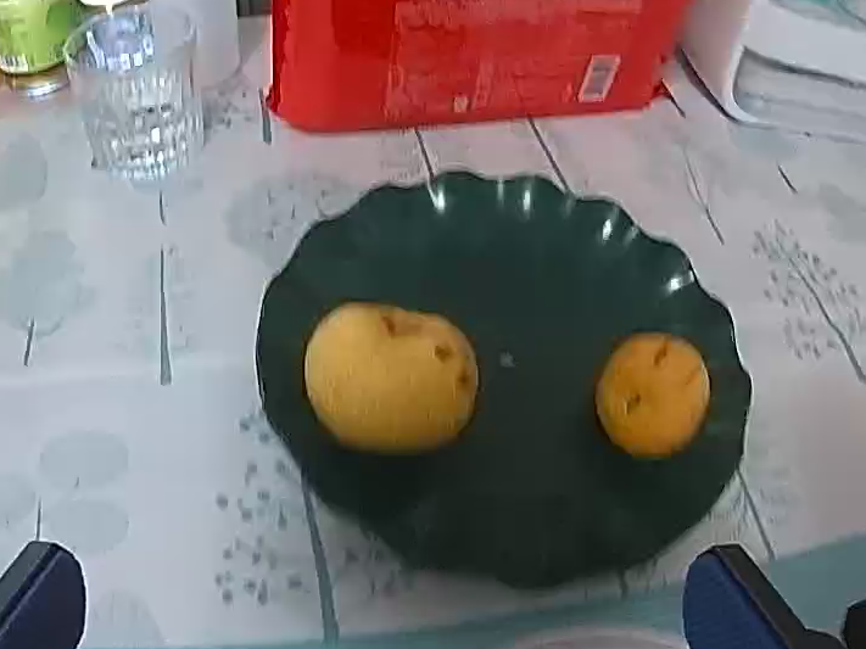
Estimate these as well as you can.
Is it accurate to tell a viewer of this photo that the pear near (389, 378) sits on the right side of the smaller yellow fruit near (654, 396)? no
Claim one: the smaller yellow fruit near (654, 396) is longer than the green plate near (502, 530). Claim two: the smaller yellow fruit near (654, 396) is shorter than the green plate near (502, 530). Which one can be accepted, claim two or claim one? claim two
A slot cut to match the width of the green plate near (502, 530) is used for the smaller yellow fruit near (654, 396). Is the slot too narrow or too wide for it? too wide
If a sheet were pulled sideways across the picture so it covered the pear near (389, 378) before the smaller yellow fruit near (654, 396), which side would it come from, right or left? left
